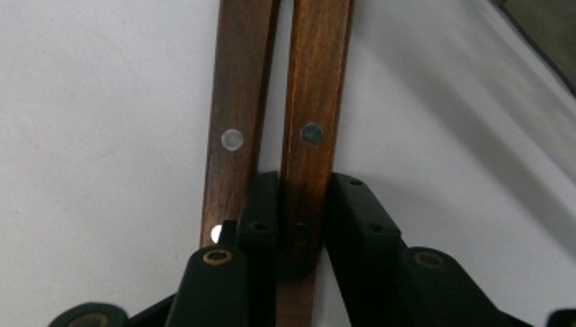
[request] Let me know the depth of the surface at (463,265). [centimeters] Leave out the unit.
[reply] 11.1
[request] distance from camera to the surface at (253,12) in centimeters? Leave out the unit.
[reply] 7.9
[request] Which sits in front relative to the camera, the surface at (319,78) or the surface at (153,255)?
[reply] surface at (319,78)
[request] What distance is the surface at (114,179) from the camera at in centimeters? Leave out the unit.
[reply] 10.4
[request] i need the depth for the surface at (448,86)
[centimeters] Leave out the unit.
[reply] 10.4
